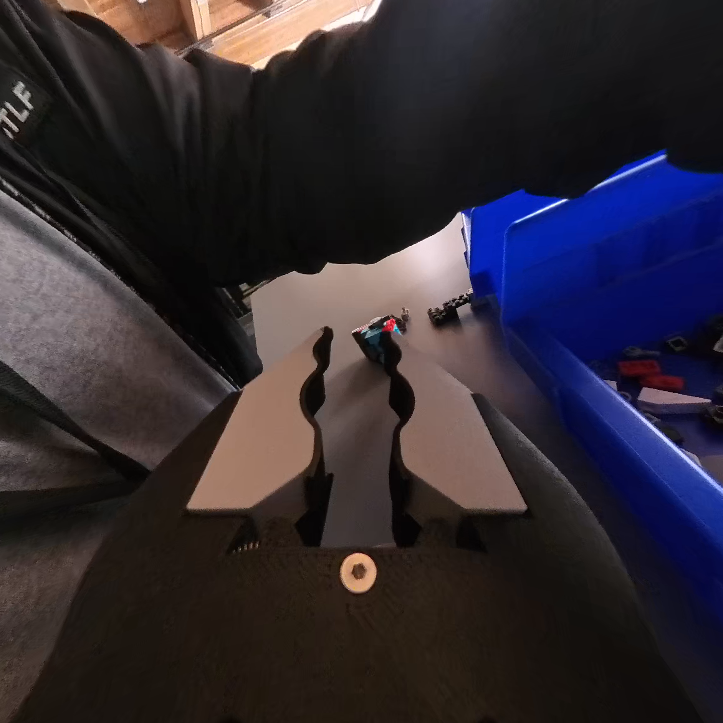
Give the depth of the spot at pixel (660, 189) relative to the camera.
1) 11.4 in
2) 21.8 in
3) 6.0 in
3) 6.0 in
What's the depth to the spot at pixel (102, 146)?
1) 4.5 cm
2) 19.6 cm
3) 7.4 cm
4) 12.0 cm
2) 19.6 cm
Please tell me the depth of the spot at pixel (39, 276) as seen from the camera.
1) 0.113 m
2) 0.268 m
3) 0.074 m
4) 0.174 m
4) 0.174 m
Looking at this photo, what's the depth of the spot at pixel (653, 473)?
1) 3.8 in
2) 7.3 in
1) 3.8 in
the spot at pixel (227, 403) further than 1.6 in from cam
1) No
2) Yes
2) Yes
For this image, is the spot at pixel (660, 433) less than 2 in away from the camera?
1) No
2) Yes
1) No
